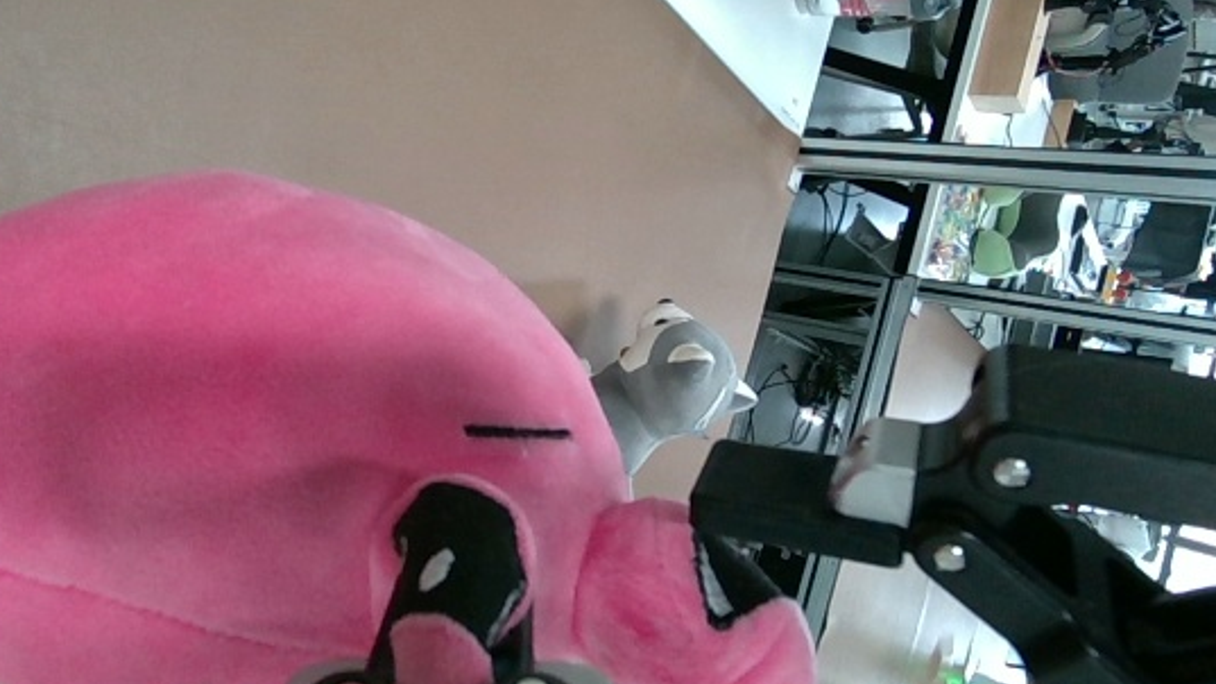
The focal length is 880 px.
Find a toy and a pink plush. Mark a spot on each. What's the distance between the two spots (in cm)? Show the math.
Toy: pixel (673, 381), depth ≈ 79.0 cm
Pink plush: pixel (139, 426), depth ≈ 17.8 cm
Offset across the image ≈ 21.9 cm
Depth offset = 79.0 − 17.8 = 61.2 cm
Distance = √(offset across the image² + depth offset²) = √(21.9² + 61.2²) = 65.0 cm
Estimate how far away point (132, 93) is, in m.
0.513
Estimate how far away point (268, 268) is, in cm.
19.0
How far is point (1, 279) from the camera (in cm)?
18.0
